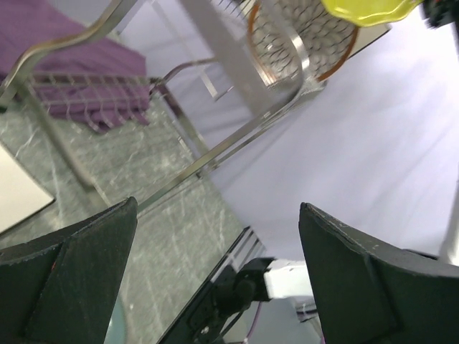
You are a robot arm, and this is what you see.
1. Is the yellow-green plate at <362, 12> found on the right side of the jaws from the camera's view?
Yes.
2. Forward gap along the tool axis between gripper tips and the yellow-green plate at <362, 12>? Give it in mm.
In the gripper's forward direction, the gap from the tips to the yellow-green plate at <362, 12> measures 330 millimetres.
